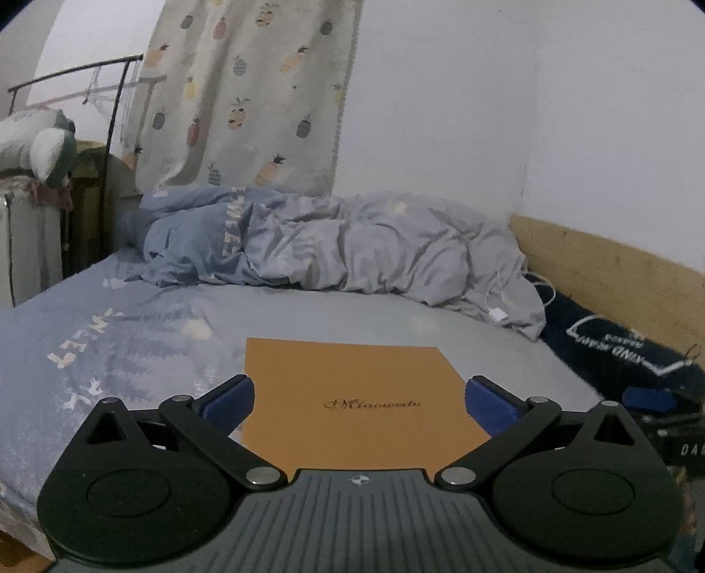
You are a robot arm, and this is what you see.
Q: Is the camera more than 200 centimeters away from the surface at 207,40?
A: Nope.
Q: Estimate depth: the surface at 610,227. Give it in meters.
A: Roughly 0.992 meters.
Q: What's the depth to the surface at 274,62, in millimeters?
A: Roughly 1148 millimeters.
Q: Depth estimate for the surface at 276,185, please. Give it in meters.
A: Roughly 1.347 meters.
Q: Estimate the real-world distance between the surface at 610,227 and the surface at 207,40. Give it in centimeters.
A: Roughly 191.8 centimeters.
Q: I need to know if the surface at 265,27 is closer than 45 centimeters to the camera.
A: Nope.
